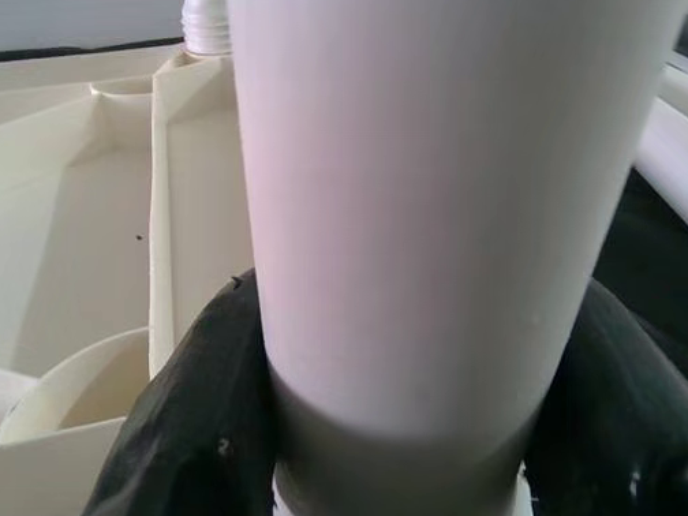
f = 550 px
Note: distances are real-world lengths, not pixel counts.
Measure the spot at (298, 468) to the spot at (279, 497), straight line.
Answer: 10 mm.
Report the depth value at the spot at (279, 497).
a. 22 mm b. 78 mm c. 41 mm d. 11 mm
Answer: b
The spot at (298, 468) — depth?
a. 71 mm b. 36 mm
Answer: a
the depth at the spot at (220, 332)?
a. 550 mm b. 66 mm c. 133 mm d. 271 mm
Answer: b
